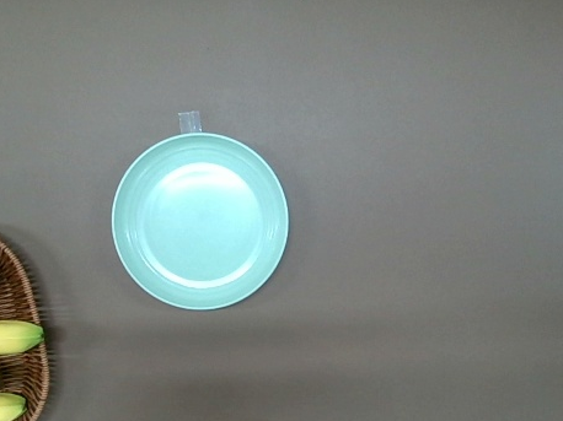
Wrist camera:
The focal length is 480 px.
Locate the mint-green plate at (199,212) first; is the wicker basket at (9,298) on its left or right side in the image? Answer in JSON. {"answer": "left"}
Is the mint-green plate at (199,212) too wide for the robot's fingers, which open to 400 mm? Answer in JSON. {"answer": false}
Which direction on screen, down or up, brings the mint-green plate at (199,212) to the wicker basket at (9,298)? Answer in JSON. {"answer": "down"}
